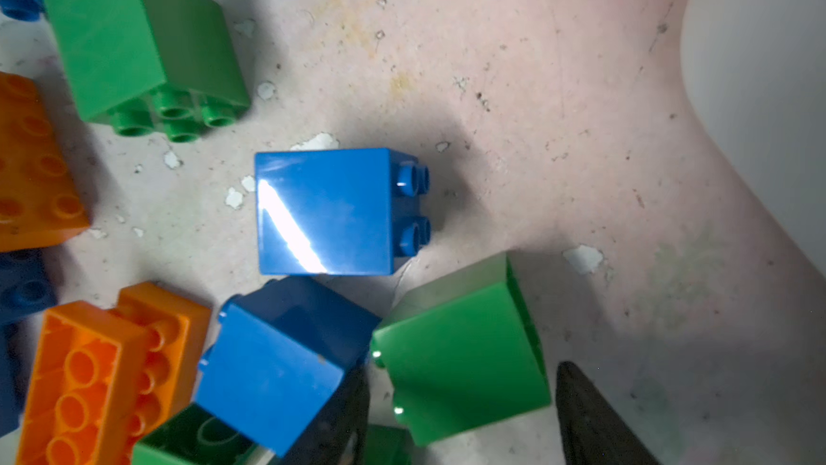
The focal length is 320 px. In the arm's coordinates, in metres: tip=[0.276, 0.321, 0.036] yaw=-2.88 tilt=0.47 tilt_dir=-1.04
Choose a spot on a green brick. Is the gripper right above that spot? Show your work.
Green brick: pixel (464, 354)
Spot straight below the gripper: (455, 379)
Offset right in the image ≈ 0.003 m
Offset up in the image ≈ 0.012 m
Image right, in the arm's axes = (cos(yaw), sin(yaw)) = (cos(-2.88), sin(-2.88)) = (-0.966, -0.259)
Image up, in the arm's axes = (-sin(yaw), cos(yaw)) = (0.259, -0.966)
Move = offset right * image right + offset up * image up = 0.003 * (-0.966, -0.259) + 0.012 * (0.259, -0.966) = (0.000, -0.012) m
Target = tip + move = (0.276, 0.321) + (0.000, -0.012) = (0.276, 0.309) m
Distance to move = sqrt(0.000^2 + (-0.012)^2) = 0.012 m
Lined up (within 0.02 m)? 0.012 < 0.02, so yes
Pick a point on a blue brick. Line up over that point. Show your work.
Blue brick: pixel (276, 368)
Spot straight below the gripper: (455, 379)
Offset right in the image ≈ -0.050 m
Offset up in the image ≈ 0.004 m
Image right, in the arm's axes = (cos(yaw), sin(yaw)) = (cos(-2.88), sin(-2.88)) = (-0.966, -0.259)
Image up, in the arm's axes = (-sin(yaw), cos(yaw)) = (0.259, -0.966)
Move = offset right * image right + offset up * image up = -0.050 * (-0.966, -0.259) + 0.004 * (0.259, -0.966) = (0.049, 0.009) m
Target = tip + move = (0.276, 0.321) + (0.049, 0.009) = (0.325, 0.330) m
Distance to move = sqrt(0.049^2 + 0.009^2) = 0.050 m
Lined up already (within 0.02 m)? 0.050 >= 0.02, so no
